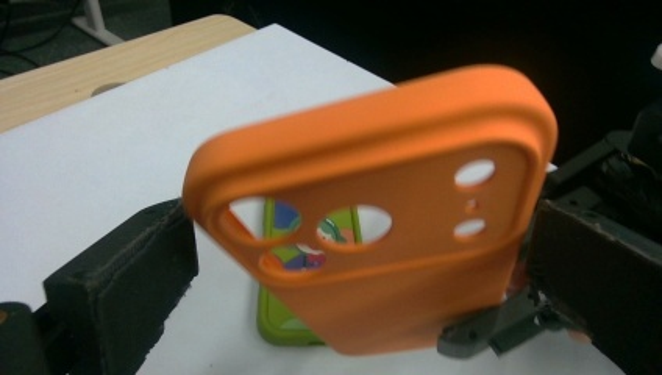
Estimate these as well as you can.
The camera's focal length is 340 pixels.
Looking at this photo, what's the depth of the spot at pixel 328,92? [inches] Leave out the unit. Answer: 15.9
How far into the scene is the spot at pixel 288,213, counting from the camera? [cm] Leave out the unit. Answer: 26.2
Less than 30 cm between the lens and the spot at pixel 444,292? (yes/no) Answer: Yes
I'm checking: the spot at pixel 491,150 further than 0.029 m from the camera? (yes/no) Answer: Yes
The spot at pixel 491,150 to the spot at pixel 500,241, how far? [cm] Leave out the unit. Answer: 3.8
